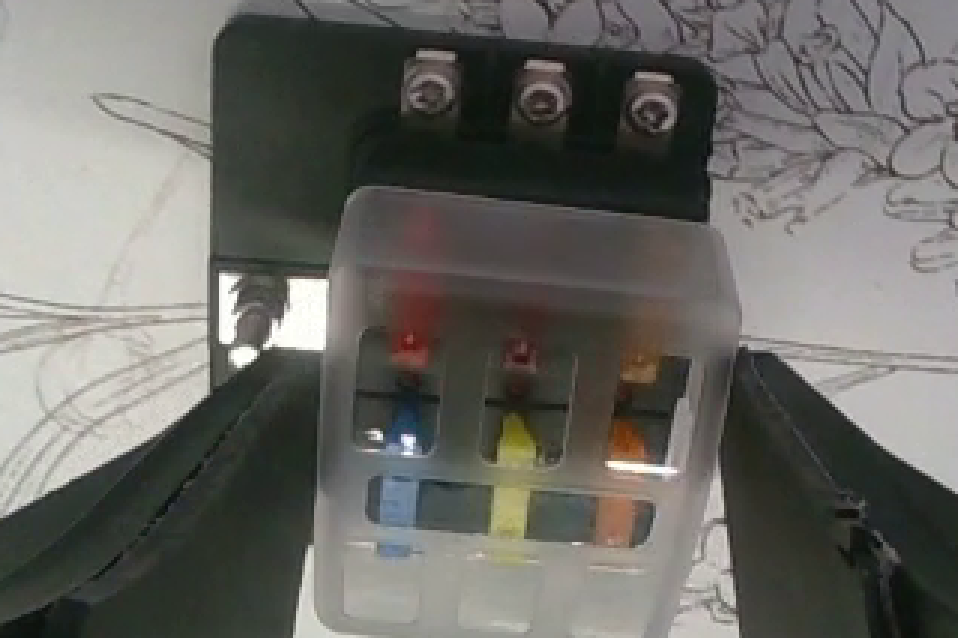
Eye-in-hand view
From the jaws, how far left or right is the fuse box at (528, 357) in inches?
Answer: right: 0.2 inches
